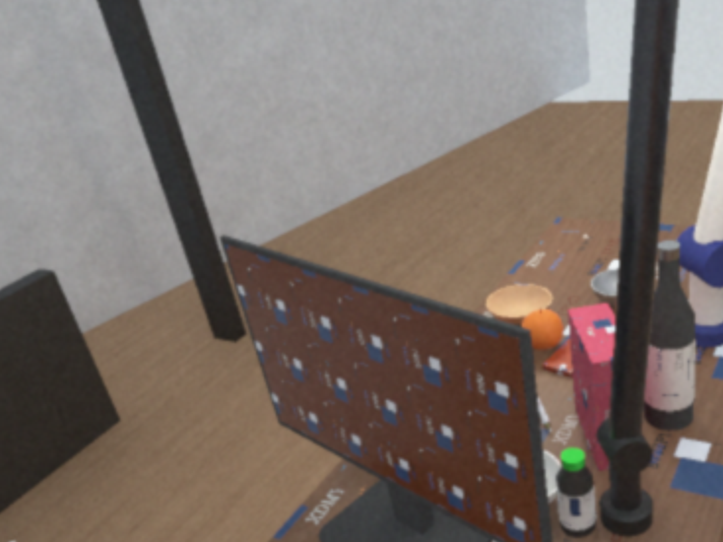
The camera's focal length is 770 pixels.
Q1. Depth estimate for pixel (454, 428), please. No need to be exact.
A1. 33 inches

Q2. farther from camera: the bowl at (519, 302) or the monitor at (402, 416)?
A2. The bowl

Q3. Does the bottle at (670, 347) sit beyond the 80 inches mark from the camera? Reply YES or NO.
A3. NO

